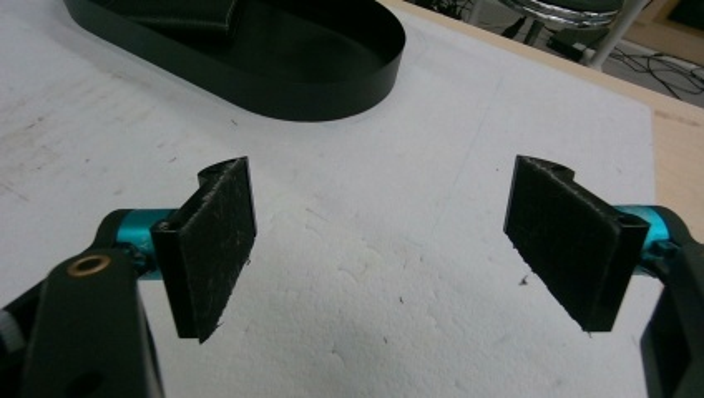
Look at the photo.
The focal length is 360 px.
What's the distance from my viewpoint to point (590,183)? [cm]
about 24.1 cm
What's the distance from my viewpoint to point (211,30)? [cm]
about 27.5 cm
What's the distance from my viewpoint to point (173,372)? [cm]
about 14.0 cm
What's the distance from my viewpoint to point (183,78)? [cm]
about 25.2 cm
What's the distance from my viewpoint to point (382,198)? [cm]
about 20.9 cm
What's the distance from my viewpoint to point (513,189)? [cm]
about 10.8 cm
